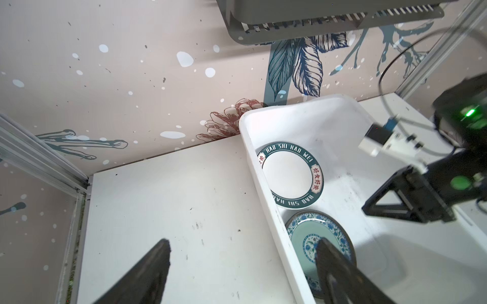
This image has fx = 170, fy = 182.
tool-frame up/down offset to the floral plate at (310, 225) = down by 238mm
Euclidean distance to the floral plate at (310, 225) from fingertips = 359mm
